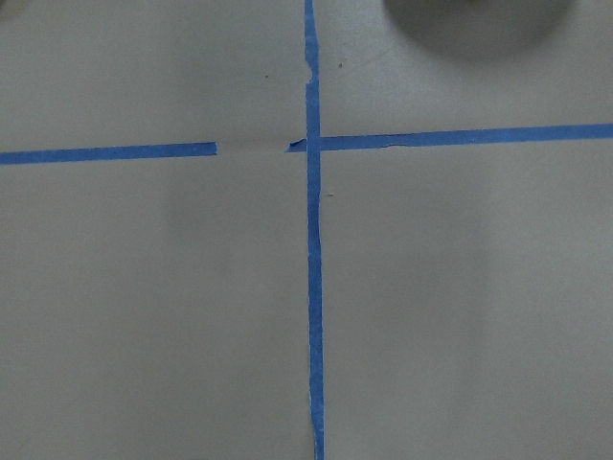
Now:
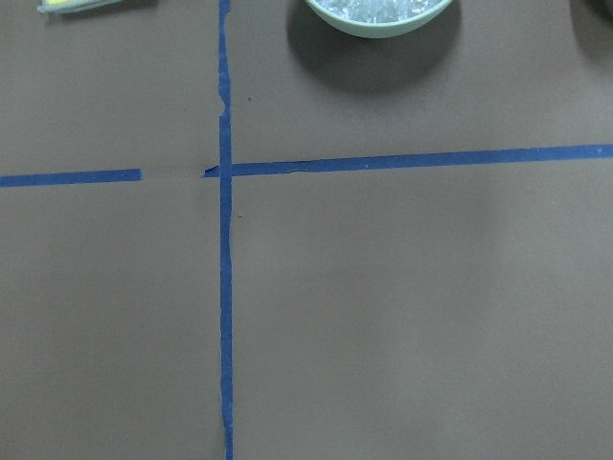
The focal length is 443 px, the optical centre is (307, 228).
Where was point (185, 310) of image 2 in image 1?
[268, 299]
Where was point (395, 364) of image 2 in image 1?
[509, 361]
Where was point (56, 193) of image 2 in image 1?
[119, 169]
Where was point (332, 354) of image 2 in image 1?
[438, 349]
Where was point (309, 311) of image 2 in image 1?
[411, 302]
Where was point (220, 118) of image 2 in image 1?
[307, 86]
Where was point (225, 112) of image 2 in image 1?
[312, 80]
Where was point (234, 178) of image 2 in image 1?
[323, 153]
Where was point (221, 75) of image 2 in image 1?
[308, 39]
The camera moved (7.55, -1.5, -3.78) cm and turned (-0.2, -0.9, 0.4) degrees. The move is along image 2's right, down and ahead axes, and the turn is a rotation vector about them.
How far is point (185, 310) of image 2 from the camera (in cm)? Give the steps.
Same point in image 1: (268, 299)
Lens distortion: small
Corrected for the turn = (268, 299) rotated by (0.2, 0.9, -0.4) degrees = (276, 298)
Parallax in x = 276 - 185 = 91 px
Pixels from centre = 276 - 307 = -31 px
Depth = (focal length * move right - pixels from centre * move ahead) / parallax = (443 * 7.55 - (-31) * (-3.78)) / 91 = (3344.65 - 117.18) / 91 = 3227.47 / 91 = 35.5 cm
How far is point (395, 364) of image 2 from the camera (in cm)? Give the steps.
Same point in image 1: (509, 361)
Lens distortion: small
Corrected for the turn = (509, 361) rotated by (0.2, 0.9, -0.4) degrees = (518, 359)
Parallax in x = 518 - 395 = 123 px
Pixels from centre = 518 - 307 = 211 px
Depth = (focal length * move right - pixels from centre * move ahead) / parallax = (443 * 7.55 - 211 * (-3.78)) / 123 = (3344.65 - (-797.58)) / 123 = 4142.23 / 123 = 33.7 cm
